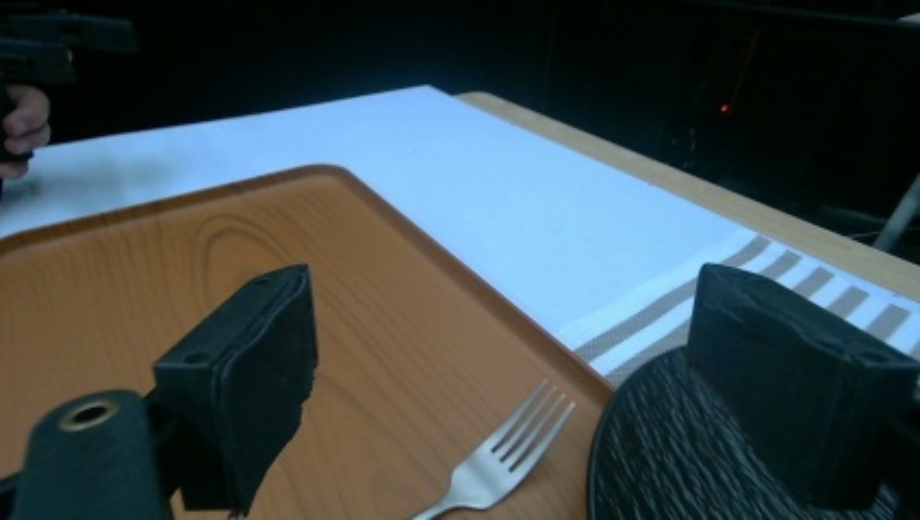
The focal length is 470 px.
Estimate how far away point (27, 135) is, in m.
0.37
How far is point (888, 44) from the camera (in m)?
0.87
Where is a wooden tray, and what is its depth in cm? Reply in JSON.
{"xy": [435, 356], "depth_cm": 26.3}
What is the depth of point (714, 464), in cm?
19.6
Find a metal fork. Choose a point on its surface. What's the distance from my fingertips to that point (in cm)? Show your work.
Where the fingertips would meet: at (496, 287), depth ≈ 11.2 cm
Metal fork: at (495, 466), depth ≈ 20.6 cm
Ahead = object depth − fingertip depth = 20.6 − 11.2 = 9.4 cm
Right of the fingertips ≈ 0.7 cm
Down from the fingertips ≈ 8.4 cm
Straight-line distance = √(ahead² + right² + down²) = √(9.4² + 0.7² + 8.4²) = 12.6 cm
